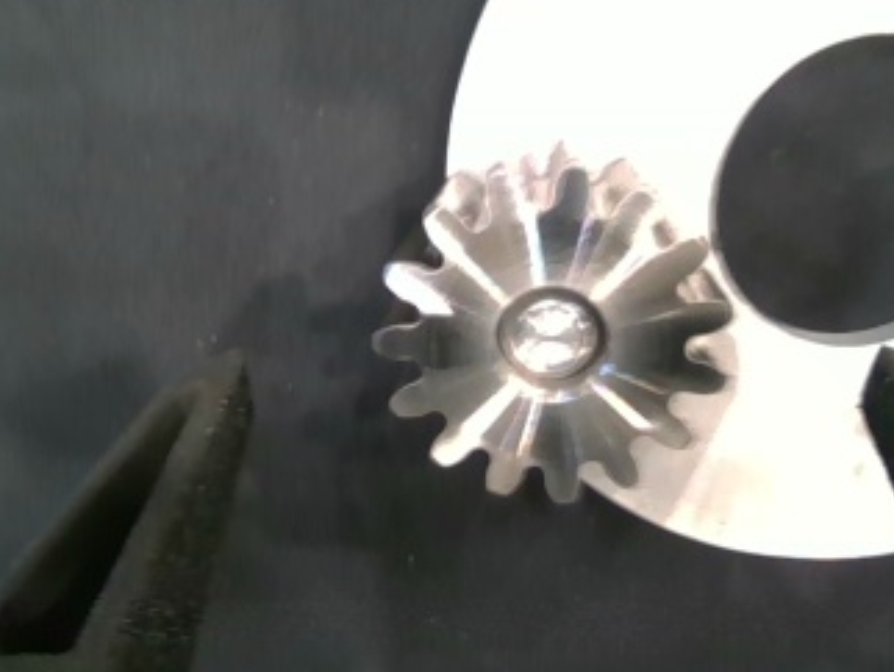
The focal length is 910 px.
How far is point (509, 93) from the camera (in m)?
0.14
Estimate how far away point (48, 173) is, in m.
0.17
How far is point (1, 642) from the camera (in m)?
0.08
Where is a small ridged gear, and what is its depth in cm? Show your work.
Position in the image: (564, 301)
Opposite edges: (511, 166), (586, 465)
Apparent size = √((586 - 511)² + (465 - 166)²) = 308 px
Real size ≈ 4.7 cm
Distance = focal length · real size / apparent size = 910 · 4.7 / 308 = 13.9 cm
